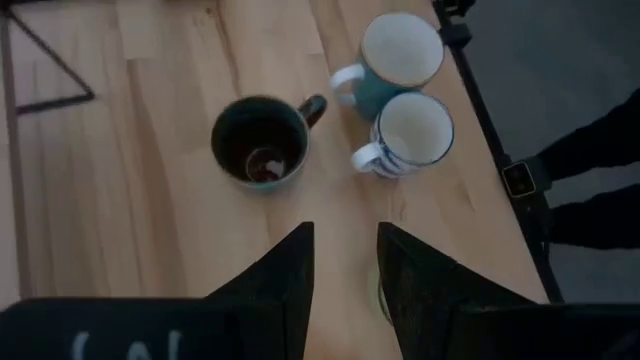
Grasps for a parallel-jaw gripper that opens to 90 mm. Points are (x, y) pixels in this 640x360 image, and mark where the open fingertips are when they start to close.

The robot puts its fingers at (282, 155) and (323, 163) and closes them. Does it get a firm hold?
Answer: Yes

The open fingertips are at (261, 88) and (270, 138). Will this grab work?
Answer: Yes

